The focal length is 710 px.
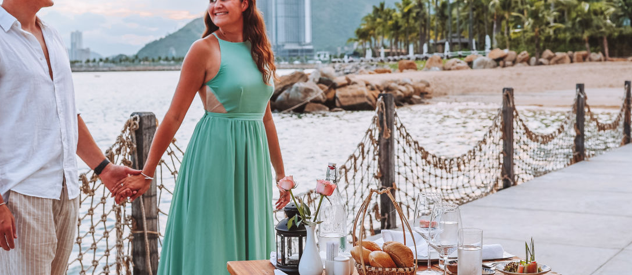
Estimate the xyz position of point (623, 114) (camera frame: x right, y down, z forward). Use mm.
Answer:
(4737, -348, 10980)

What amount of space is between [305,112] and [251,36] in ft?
97.0

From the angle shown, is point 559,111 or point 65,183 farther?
point 559,111

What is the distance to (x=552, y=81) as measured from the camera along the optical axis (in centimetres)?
3839

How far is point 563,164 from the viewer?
9343mm

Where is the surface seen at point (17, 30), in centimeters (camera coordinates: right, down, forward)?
(-92, -33, 220)

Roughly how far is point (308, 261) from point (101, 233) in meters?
7.46

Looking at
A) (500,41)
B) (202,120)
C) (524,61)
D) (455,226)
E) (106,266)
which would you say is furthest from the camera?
(500,41)

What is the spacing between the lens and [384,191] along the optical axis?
1943mm

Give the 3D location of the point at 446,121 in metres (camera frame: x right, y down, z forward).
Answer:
(4.85, -0.60, 26.45)

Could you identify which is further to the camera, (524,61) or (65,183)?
(524,61)

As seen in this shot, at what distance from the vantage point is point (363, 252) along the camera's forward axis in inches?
79.0

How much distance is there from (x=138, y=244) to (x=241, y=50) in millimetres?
1512

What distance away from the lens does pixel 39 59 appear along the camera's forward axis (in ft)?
7.42

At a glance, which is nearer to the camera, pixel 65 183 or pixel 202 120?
pixel 65 183

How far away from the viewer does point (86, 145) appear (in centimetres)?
269

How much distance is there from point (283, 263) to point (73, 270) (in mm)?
5598

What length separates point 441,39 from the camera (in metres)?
78.2

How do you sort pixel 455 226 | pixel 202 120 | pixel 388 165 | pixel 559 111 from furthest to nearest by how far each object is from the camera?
pixel 559 111 → pixel 388 165 → pixel 202 120 → pixel 455 226

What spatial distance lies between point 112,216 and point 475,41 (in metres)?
61.3

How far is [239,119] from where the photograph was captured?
9.59 feet

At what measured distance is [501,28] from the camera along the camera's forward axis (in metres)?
59.5

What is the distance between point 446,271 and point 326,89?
31.5m
